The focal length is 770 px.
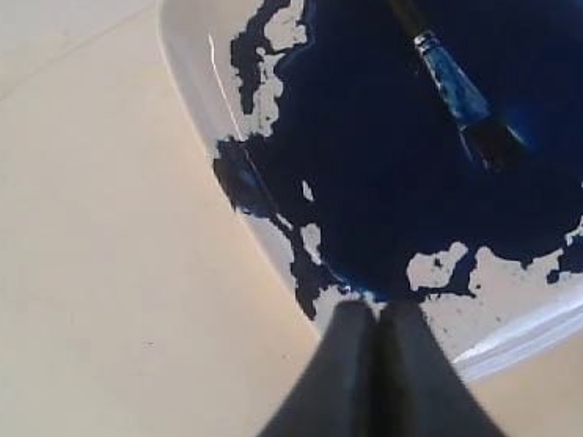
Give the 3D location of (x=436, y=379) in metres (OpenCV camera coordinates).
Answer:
(0.017, 0.019, 0.091)

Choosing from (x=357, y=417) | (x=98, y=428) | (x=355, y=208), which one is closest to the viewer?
(x=357, y=417)

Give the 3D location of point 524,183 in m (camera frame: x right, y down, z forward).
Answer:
(0.106, -0.016, 0.345)

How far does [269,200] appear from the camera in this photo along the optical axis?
1.126 feet

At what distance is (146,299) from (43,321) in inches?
1.61

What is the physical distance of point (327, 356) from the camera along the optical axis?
0.098 metres

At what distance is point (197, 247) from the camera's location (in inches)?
13.43

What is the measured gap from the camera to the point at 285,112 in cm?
36.2

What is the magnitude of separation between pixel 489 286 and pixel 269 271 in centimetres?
9.4

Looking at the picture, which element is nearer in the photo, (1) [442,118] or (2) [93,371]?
(2) [93,371]

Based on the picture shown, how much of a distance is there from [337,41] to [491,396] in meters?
0.181

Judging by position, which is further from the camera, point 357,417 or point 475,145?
point 475,145

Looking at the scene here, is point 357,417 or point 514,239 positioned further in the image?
point 514,239

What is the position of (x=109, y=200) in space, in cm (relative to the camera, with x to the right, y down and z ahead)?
(-8.0, -0.8, 35.1)

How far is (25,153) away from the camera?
1.183 ft

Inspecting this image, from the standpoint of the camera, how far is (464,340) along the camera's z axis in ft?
1.044

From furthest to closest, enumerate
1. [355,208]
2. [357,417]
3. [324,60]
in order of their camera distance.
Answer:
[324,60] > [355,208] > [357,417]

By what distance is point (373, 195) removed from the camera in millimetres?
345

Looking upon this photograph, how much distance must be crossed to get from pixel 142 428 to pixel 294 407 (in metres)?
0.241

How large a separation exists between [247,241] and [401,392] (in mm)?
254

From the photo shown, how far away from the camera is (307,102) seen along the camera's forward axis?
14.32 inches

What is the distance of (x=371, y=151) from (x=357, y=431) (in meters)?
0.276

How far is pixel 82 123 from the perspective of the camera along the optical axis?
36.6 cm
